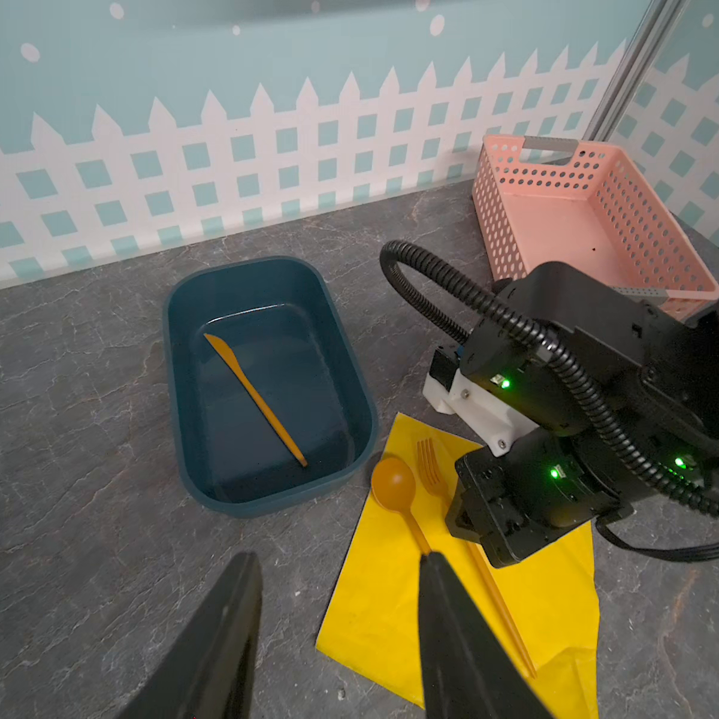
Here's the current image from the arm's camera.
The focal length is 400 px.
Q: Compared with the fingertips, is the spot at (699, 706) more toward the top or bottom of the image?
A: Bottom.
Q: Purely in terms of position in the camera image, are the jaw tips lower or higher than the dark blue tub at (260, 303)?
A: Lower.
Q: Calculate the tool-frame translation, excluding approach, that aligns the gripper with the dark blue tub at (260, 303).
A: 86 mm left; 81 mm down.
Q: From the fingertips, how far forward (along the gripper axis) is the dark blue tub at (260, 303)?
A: 385 mm.
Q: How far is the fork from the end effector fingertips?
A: 312 mm.
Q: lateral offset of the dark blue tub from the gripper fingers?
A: 86 mm left.
